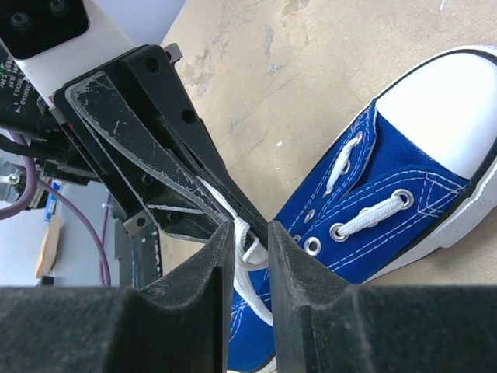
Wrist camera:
Input: Suppose the shoe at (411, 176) gets nudged to the right in the picture; would it end up more centred?
Output: no
Input: If the shoe were removed, would the number of items to the left of the gripper, from the camera's view, go down?
Output: no
